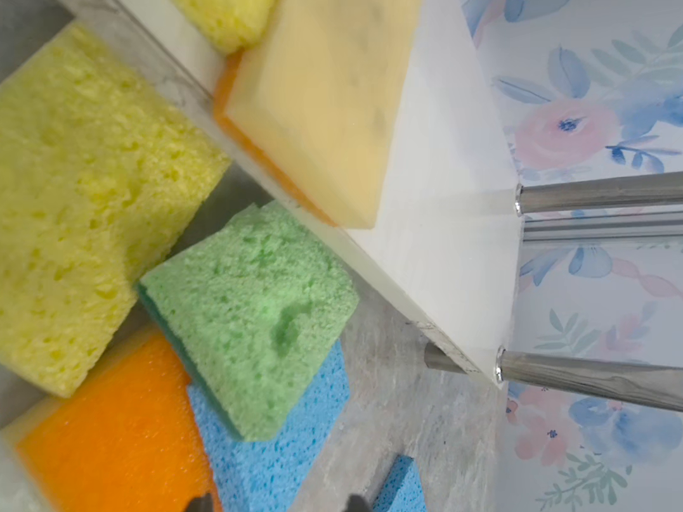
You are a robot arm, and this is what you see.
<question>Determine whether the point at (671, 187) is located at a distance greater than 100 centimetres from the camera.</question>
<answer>no</answer>
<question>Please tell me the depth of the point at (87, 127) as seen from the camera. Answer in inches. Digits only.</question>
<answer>5.4</answer>
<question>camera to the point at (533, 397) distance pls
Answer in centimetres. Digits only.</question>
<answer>78.0</answer>
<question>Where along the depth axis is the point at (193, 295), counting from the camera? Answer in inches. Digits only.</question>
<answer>5.7</answer>
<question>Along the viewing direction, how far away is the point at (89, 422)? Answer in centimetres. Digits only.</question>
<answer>13.1</answer>
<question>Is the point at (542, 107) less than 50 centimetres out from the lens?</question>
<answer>no</answer>
